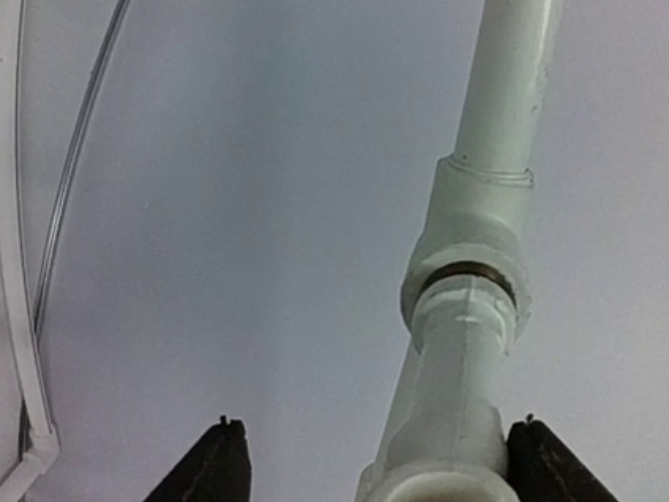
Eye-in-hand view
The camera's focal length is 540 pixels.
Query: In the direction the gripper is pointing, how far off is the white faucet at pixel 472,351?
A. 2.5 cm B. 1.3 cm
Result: A. 2.5 cm
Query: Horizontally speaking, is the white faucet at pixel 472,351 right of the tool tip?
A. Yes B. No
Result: A. Yes
